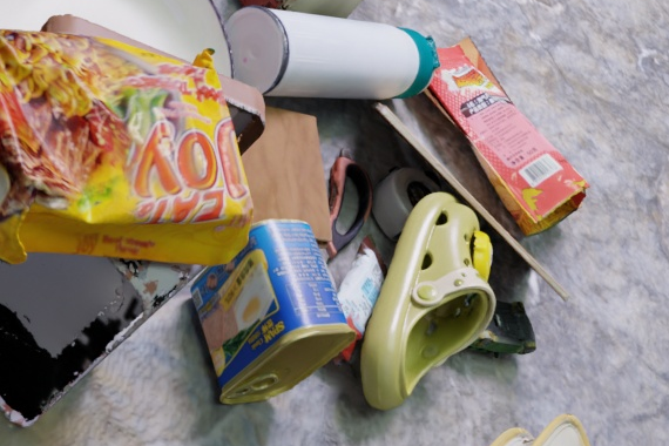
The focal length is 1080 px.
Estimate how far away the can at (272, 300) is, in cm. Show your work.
Edge pixels: (251, 227), (312, 373)
Actual size across the line of sight ≈ 10.1 cm
Apparent size = √((312 - 251)² + (373 - 227)²) = 158 px
Depth = focal length · actual size / apparent size = 1080 · 10.1 / 158 = 69.0 cm
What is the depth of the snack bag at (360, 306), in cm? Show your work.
Edge pixels: (377, 253), (336, 360)
Actual size across the line of sight ≈ 8.3 cm
Apparent size = √((377 - 336)² + (360 - 253)²) = 115 px
Depth = focal length · actual size / apparent size = 1080 · 8.3 / 115 = 77.9 cm
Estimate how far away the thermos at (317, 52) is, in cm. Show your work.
Edge pixels: (226, 37), (438, 65)
Actual size across the line of sight ≈ 17.4 cm
Apparent size = √((438 - 226)² + (65 - 37)²) = 214 px
Depth = focal length · actual size / apparent size = 1080 · 17.4 / 214 = 87.8 cm
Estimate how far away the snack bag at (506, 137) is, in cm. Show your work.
Edge pixels: (437, 50), (563, 219)
Actual size across the line of sight ≈ 19.7 cm
Apparent size = √((563 - 437)² + (219 - 50)²) = 211 px
Depth = focal length · actual size / apparent size = 1080 · 19.7 / 211 = 100.8 cm
